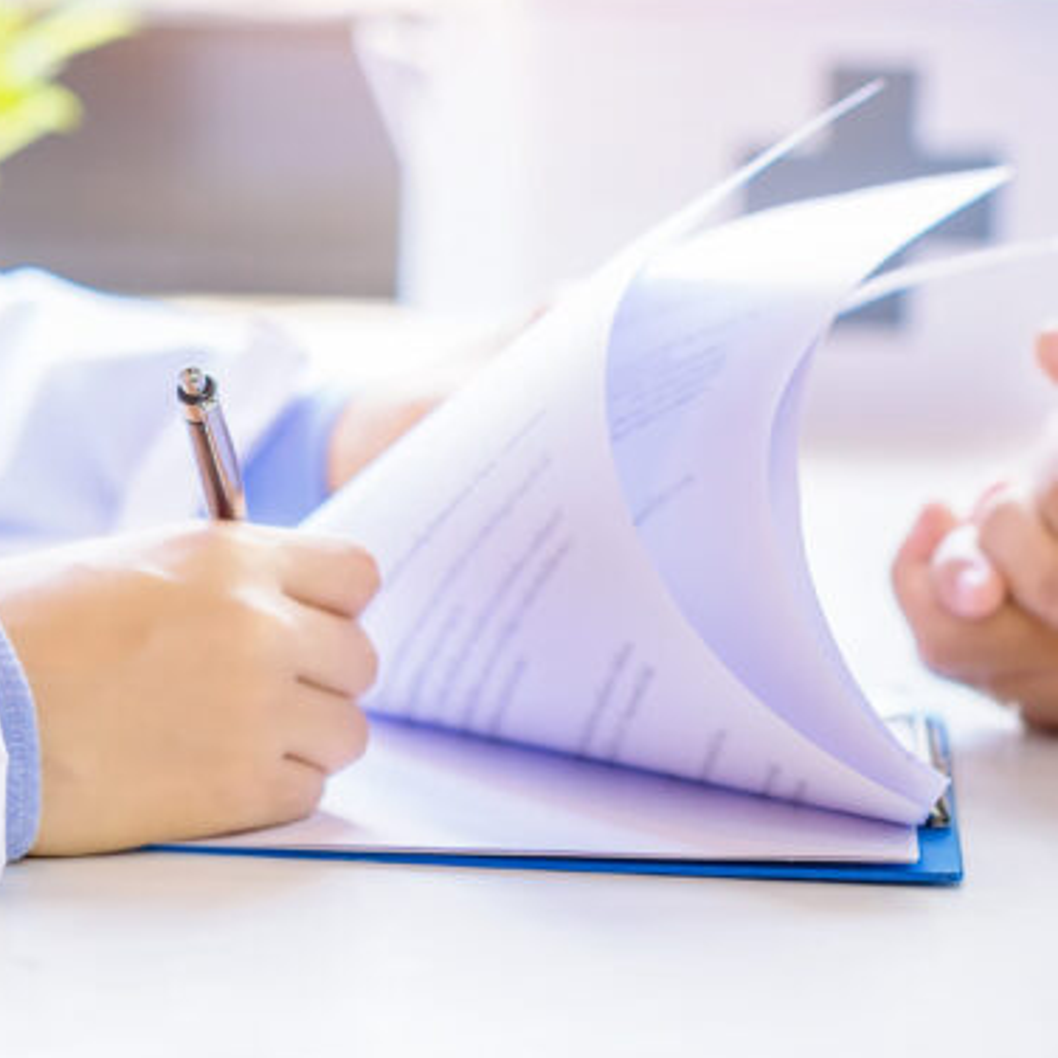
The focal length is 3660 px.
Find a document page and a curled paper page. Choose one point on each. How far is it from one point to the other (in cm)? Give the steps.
Document page: pixel (558, 808), depth ~ 110.5 cm
Curled paper page: pixel (642, 519), depth ~ 114.7 cm
Offset in the image plane ~ 9.1 cm
Depth offset = 114.7 - 110.5 = 4.2 cm
Distance = sqrt(offset in the image plane**2 + depth offset**2) = sqrt(9.1**2 + 4.2**2) = 10.0 cm
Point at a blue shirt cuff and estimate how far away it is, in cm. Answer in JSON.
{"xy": [7, 716], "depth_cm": 106.8}
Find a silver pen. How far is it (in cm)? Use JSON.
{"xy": [212, 445], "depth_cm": 113.0}
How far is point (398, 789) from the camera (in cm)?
112.7
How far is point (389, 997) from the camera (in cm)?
96.3
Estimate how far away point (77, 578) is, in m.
1.112
